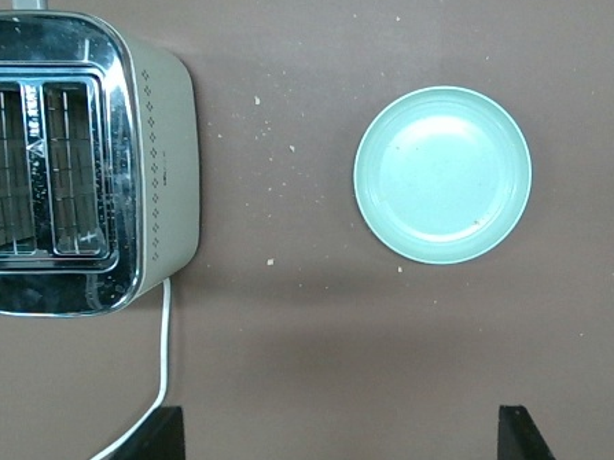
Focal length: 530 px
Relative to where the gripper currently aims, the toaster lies 25 centimetres left and 11 centimetres up.
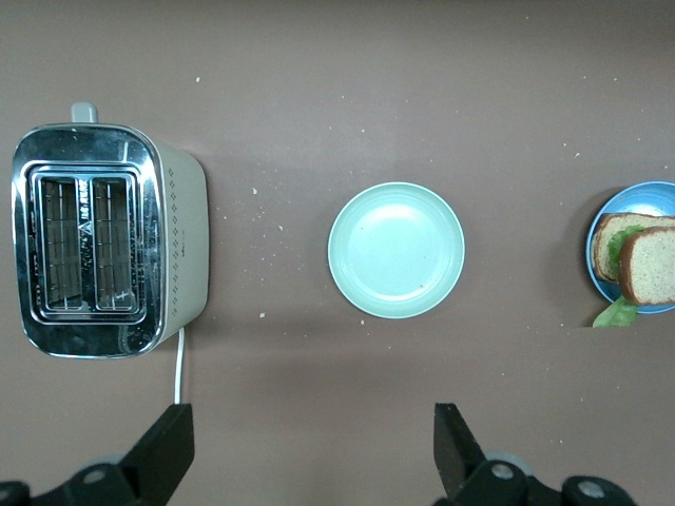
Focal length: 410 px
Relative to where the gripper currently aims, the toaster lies 24 centimetres left and 10 centimetres up.
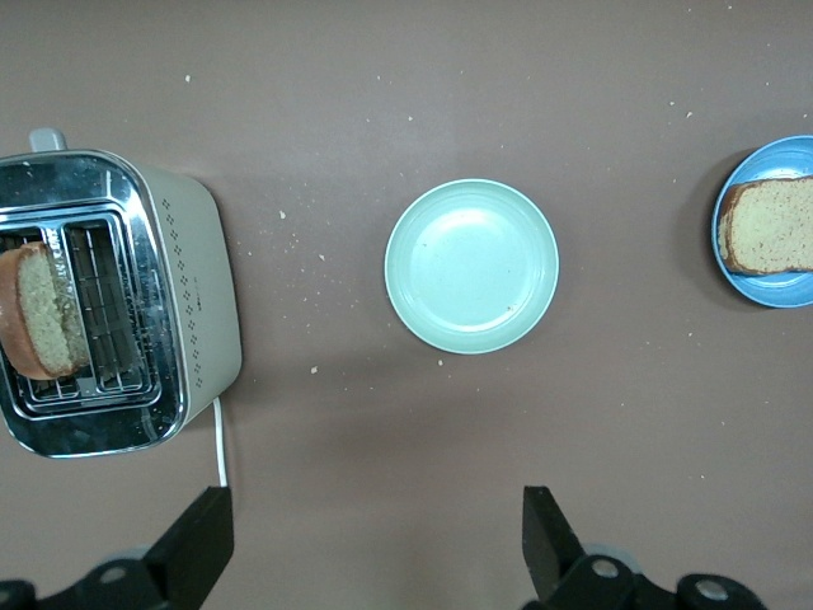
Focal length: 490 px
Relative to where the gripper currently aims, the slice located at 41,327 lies 26 centimetres left and 3 centimetres up.
